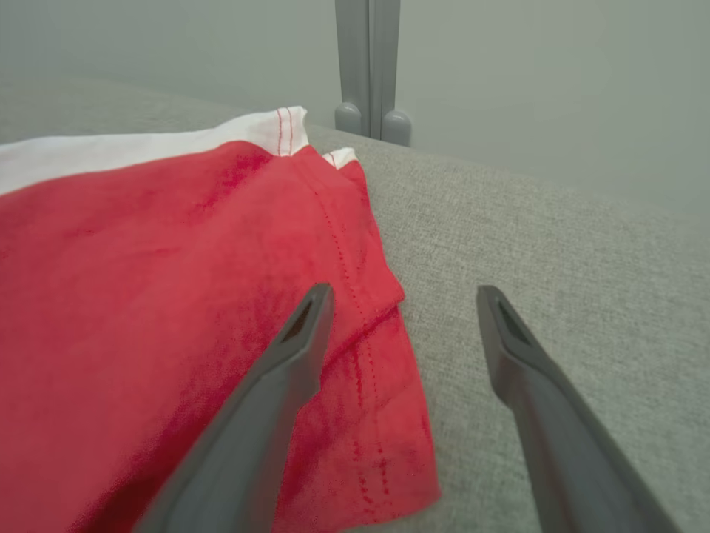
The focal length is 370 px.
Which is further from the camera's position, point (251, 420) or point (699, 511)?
point (699, 511)

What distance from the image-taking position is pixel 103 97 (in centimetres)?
28.5

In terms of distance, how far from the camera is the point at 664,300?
0.466 feet

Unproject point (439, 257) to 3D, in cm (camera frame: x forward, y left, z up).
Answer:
(15.8, -3.7, 0.4)

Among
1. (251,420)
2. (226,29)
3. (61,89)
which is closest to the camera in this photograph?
(251,420)

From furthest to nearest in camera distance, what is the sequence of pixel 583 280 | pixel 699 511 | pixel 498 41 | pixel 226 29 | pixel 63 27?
pixel 63 27 > pixel 226 29 > pixel 498 41 > pixel 583 280 > pixel 699 511

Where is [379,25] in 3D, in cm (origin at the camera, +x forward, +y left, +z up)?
(41.5, -2.8, 27.7)

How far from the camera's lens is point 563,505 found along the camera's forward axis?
5.5 centimetres

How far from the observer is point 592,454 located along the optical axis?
0.057m

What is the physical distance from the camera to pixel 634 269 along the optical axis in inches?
6.10

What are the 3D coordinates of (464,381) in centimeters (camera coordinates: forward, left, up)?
(11.8, -3.6, -3.8)

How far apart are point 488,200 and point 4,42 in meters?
0.892

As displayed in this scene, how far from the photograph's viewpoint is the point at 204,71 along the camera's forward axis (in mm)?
545

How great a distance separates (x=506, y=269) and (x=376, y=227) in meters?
0.063

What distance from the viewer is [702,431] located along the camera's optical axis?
0.345 feet

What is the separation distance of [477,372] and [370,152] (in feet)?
0.496

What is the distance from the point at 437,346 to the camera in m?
0.126

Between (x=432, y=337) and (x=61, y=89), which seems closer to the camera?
(x=432, y=337)

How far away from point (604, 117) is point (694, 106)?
3.41 inches

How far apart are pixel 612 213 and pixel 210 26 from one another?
20.97 inches

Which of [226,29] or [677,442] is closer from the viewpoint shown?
[677,442]

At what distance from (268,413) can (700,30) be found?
483 mm

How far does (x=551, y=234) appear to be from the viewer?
17.2cm
